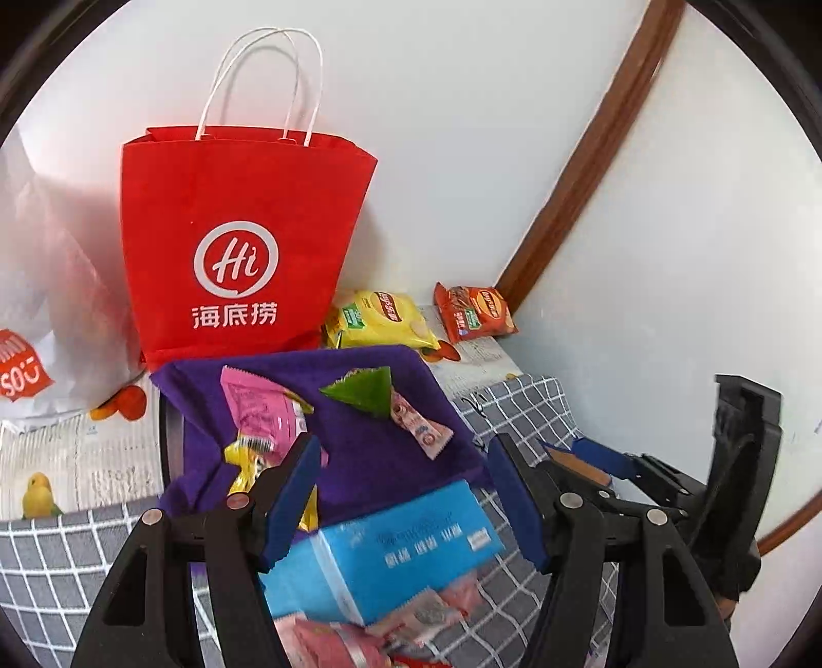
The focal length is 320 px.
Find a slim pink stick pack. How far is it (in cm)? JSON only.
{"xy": [422, 424], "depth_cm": 36.2}
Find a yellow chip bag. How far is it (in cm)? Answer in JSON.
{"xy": [383, 319], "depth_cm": 46.8}
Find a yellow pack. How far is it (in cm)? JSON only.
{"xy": [249, 458], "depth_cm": 23.4}
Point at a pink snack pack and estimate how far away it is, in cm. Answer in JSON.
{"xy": [260, 411], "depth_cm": 26.7}
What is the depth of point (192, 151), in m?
0.161
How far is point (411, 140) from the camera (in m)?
0.352
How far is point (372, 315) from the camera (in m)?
0.459
